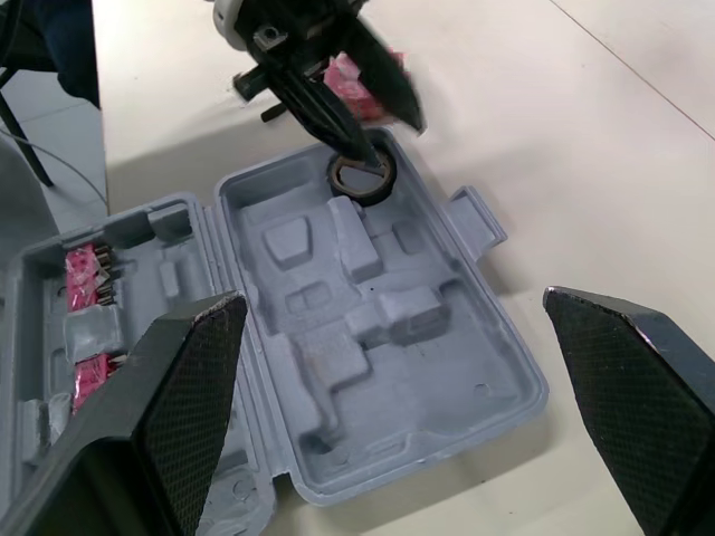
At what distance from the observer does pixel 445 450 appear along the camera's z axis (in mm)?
189

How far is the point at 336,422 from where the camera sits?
0.215 metres

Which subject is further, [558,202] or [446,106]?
[446,106]

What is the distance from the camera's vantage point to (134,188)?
322mm

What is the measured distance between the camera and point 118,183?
327mm

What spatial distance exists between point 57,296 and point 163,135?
15.2cm

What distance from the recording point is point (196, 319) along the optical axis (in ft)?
0.245

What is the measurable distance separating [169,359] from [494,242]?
0.195 meters

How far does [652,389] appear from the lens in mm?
66

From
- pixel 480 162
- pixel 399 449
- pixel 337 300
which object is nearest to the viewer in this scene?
pixel 399 449

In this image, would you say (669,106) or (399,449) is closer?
(399,449)

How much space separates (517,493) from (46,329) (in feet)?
0.905

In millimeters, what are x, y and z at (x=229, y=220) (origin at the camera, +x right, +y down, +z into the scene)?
(-82, -29, 269)

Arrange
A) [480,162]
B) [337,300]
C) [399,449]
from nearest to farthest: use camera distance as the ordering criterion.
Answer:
[399,449] → [337,300] → [480,162]

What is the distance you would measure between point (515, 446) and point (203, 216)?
0.214 meters

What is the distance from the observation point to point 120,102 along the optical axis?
0.377 m

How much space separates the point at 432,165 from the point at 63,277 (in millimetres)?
252

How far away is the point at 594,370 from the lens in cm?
8.3

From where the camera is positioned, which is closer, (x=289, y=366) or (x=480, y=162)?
(x=289, y=366)

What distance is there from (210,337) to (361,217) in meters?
0.203

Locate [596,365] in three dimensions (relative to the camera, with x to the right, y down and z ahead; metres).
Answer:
(0.045, 0.019, 0.083)

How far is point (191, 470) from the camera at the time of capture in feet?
0.226

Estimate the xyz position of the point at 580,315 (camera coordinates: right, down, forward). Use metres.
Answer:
(0.044, 0.010, 0.088)
